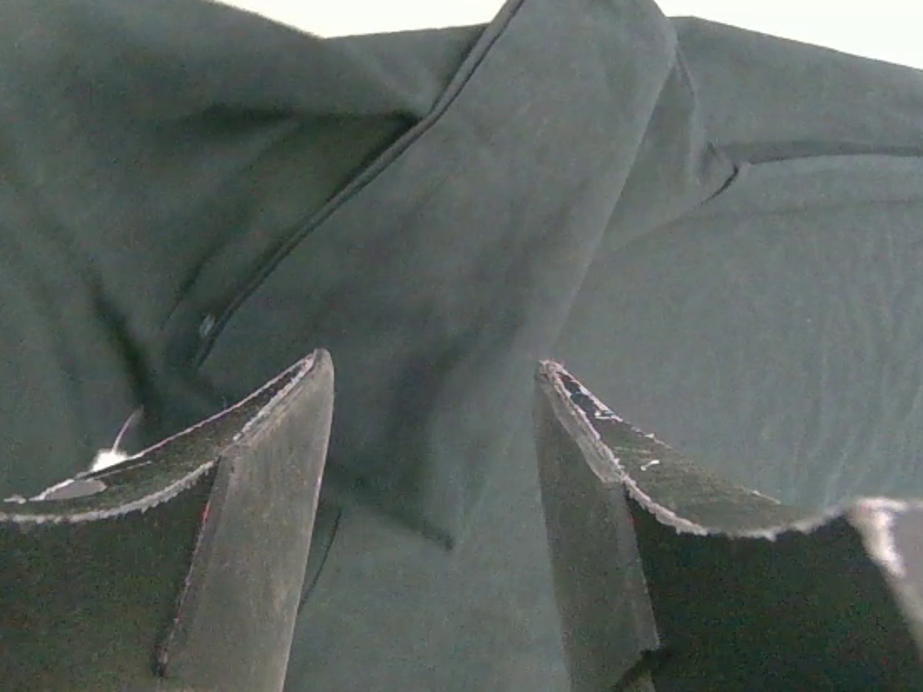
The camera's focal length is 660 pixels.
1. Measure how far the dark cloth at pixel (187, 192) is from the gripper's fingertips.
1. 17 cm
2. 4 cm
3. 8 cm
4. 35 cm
3
